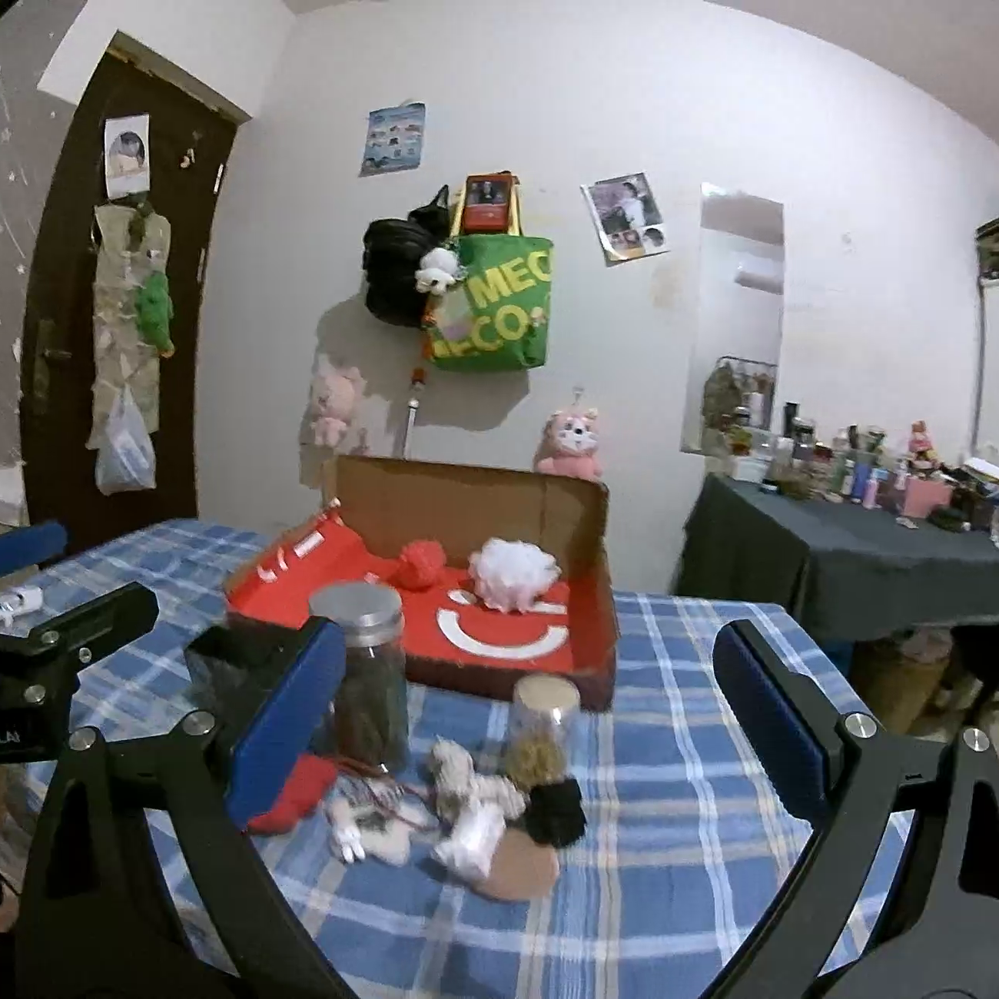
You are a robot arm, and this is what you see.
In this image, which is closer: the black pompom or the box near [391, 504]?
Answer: The black pompom.
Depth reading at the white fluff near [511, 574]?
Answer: 20.2 in.
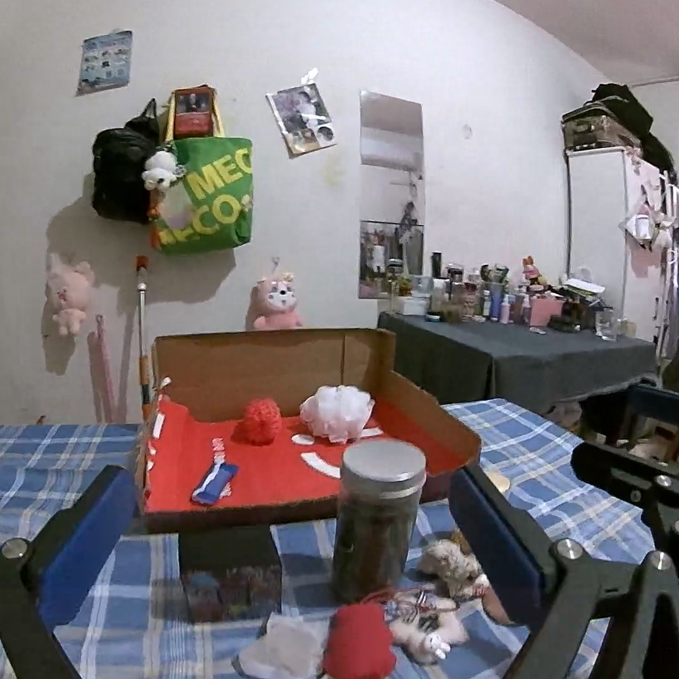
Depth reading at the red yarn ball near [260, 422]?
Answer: 19.6 in.
